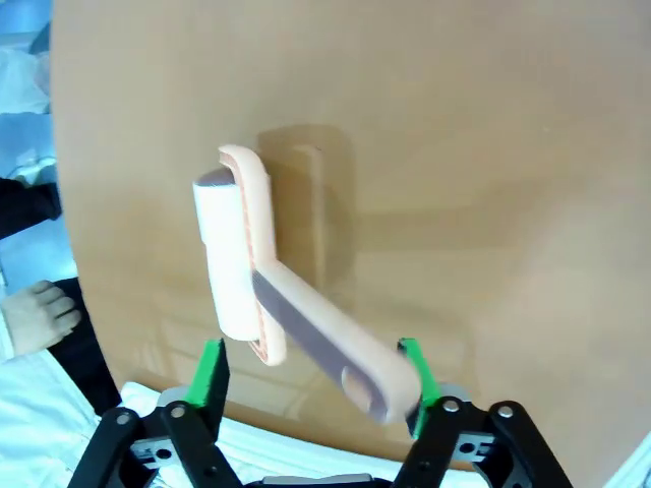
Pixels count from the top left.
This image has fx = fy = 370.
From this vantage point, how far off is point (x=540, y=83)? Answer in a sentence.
The photo places point (x=540, y=83) at a depth of 0.150 m.
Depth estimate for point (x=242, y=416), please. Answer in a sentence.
Point (x=242, y=416) has a depth from the camera of 0.346 m.
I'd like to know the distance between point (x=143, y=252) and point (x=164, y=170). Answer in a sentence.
The straight-line distance between point (x=143, y=252) and point (x=164, y=170) is 0.084 m.
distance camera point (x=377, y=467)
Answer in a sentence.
Looking through the camera, point (x=377, y=467) is about 0.291 m away.
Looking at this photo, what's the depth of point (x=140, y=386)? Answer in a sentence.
The distance from the camera to point (x=140, y=386) is 0.368 m.
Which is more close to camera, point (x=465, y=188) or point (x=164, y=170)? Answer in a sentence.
In the comparison between point (x=465, y=188) and point (x=164, y=170), the closer to the camera is point (x=465, y=188).
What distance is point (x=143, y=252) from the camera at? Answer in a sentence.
Looking through the camera, point (x=143, y=252) is about 0.294 m away.
